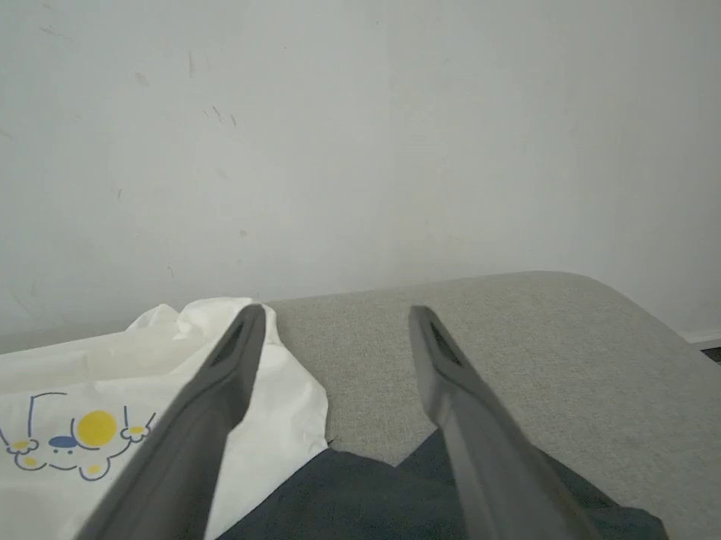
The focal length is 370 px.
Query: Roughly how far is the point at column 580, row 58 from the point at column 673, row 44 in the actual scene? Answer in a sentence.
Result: A string stretched from the point at column 580, row 58 to the point at column 673, row 44 would measure 4.9 in.
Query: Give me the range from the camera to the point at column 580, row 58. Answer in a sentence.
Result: Looking through the camera, the point at column 580, row 58 is about 19.0 in away.
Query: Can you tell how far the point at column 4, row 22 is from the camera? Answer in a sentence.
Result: The point at column 4, row 22 sits 15.9 in from the camera.
